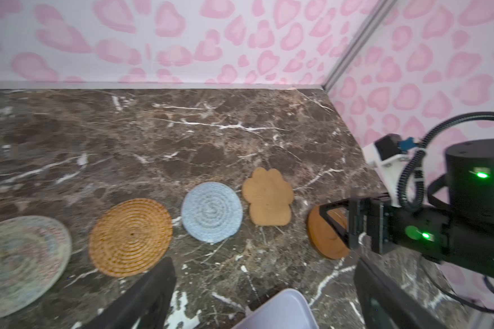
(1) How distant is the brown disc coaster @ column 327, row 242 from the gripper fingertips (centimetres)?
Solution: 34.4 cm
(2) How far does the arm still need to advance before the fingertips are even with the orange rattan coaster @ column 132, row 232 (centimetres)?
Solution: 15.3 cm
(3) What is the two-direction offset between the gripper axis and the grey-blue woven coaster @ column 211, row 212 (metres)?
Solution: 0.090 m to the left, 0.145 m down
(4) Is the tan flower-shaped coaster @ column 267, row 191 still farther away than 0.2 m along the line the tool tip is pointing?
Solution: yes
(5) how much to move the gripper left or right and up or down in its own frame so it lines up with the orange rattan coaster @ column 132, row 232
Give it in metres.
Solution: 0.197 m to the left, 0.134 m down
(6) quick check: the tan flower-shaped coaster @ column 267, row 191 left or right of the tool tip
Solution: right
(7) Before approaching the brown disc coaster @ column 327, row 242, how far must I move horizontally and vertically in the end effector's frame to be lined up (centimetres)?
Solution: 13.7 cm to the right, 23.1 cm down
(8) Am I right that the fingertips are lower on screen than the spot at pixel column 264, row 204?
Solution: yes
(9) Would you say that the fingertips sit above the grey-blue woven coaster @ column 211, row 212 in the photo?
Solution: no
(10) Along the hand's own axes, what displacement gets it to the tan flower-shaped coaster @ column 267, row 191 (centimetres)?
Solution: 1.3 cm to the right, 14.8 cm down, 27.1 cm forward
